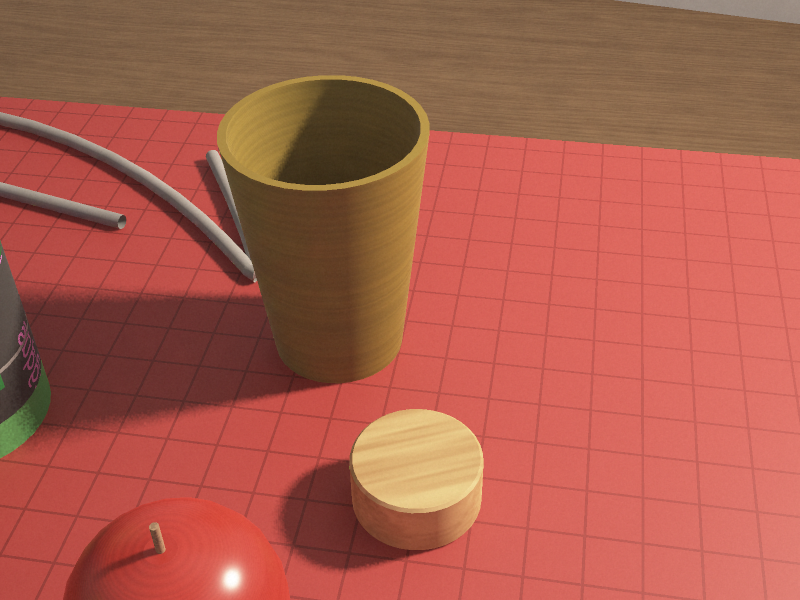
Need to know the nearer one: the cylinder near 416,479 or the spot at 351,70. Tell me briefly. The cylinder near 416,479 is the nearer one.
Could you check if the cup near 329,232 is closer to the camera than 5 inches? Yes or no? no
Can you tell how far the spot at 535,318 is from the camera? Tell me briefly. The camera is 16.6 inches from the spot at 535,318.
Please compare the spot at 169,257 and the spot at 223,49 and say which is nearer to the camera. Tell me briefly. Should be the spot at 169,257.
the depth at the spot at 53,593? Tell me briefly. I'd say 13.0 inches.
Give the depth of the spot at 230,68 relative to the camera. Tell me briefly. About 89.2 inches.
